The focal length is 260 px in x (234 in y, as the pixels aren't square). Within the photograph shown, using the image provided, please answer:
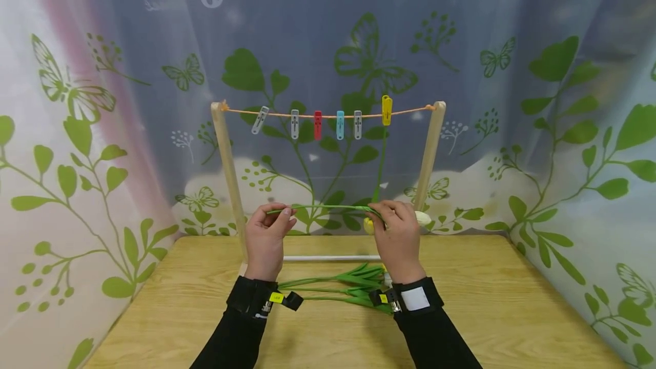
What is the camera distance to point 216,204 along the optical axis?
713mm

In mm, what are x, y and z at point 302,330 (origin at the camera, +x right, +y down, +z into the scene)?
(-52, 329, 526)

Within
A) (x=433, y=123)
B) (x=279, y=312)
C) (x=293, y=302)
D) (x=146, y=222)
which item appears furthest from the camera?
(x=146, y=222)

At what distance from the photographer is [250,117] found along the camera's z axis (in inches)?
21.99

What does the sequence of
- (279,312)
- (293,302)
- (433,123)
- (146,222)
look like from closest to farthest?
(293,302)
(433,123)
(279,312)
(146,222)

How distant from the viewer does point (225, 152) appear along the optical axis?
1.583 feet

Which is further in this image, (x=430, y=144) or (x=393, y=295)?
(x=430, y=144)

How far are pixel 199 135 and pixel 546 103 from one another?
745mm

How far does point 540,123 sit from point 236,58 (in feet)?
2.11

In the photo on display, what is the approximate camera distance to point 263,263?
17.08 inches

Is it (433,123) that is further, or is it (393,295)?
(433,123)

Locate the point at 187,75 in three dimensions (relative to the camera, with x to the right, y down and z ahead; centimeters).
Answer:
(-28.1, -24.2, 51.6)

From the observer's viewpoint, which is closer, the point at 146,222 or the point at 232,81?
the point at 232,81

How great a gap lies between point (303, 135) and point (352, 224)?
13.35 inches

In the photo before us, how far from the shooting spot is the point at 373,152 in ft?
2.03

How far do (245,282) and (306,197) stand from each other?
12.09 inches

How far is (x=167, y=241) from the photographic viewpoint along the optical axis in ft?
2.39

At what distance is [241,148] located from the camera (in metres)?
0.60

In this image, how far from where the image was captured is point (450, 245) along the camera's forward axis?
29.58 inches

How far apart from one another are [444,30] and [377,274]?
0.58 meters

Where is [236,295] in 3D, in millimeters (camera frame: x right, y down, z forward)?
(-147, 199, 416)

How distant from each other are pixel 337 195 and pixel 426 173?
0.820 ft

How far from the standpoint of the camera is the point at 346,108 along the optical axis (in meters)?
0.54
